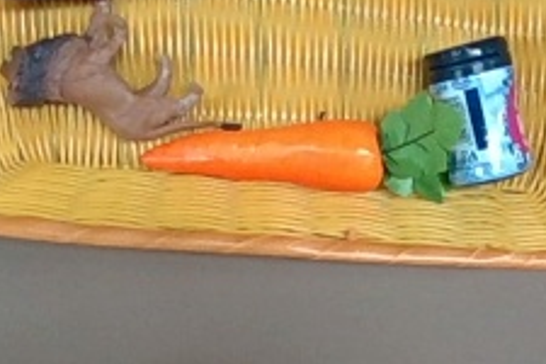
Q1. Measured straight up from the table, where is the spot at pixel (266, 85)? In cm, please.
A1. 0.0

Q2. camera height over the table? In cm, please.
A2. 57.7

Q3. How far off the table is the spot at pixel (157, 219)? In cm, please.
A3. 4.9

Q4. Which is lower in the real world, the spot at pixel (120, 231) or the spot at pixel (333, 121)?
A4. spot at pixel (333, 121)

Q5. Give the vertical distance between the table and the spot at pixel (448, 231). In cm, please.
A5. 4.1

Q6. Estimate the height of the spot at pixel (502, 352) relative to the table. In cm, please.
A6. 0.0

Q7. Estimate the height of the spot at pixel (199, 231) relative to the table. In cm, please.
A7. 5.7

